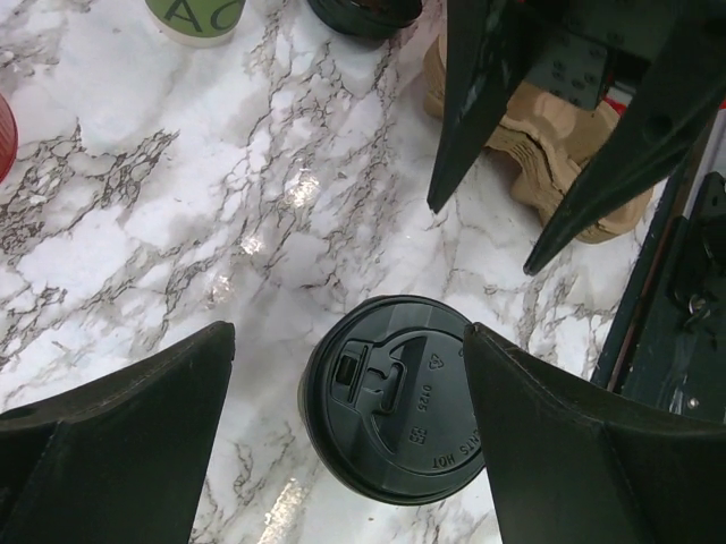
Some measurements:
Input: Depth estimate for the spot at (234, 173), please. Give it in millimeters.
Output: about 306 millimeters
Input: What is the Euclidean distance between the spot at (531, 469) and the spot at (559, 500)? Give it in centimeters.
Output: about 1.3 centimeters
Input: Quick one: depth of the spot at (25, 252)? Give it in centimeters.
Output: about 24.9 centimeters
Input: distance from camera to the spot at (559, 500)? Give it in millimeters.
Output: about 78 millimeters
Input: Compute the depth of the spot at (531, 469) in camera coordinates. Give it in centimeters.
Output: about 9.1 centimeters
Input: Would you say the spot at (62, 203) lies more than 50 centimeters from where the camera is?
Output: no
